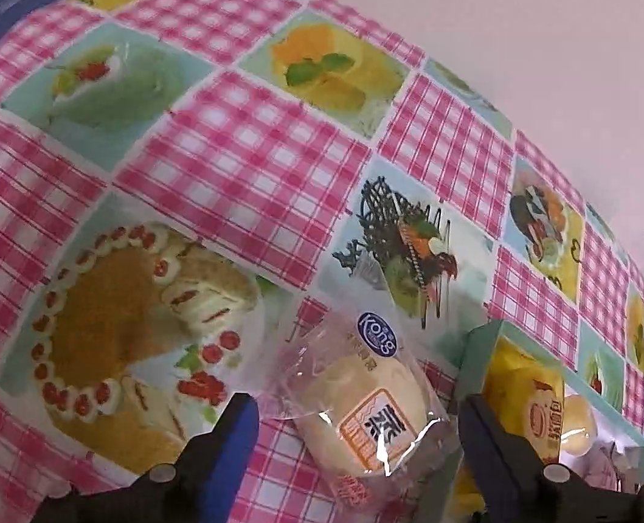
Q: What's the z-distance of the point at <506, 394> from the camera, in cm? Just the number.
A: 18.3
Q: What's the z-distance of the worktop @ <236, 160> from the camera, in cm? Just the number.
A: 21.2
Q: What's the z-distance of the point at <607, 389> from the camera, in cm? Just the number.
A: 28.2
